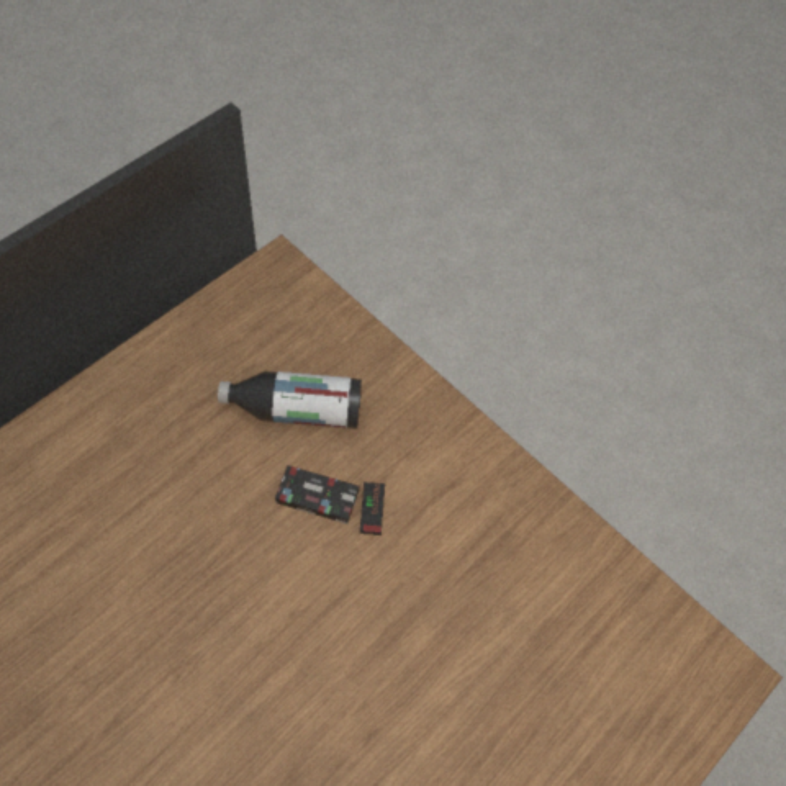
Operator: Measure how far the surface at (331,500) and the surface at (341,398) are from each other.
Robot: about 0.132 m
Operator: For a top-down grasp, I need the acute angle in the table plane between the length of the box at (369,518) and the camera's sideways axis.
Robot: about 86°
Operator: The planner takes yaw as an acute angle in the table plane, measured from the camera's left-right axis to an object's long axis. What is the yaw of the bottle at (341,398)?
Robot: about 4°
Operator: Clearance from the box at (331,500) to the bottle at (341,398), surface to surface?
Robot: about 0.058 m
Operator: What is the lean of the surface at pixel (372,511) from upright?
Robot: about 90°
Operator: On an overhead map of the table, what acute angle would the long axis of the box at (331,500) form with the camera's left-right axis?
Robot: about 16°
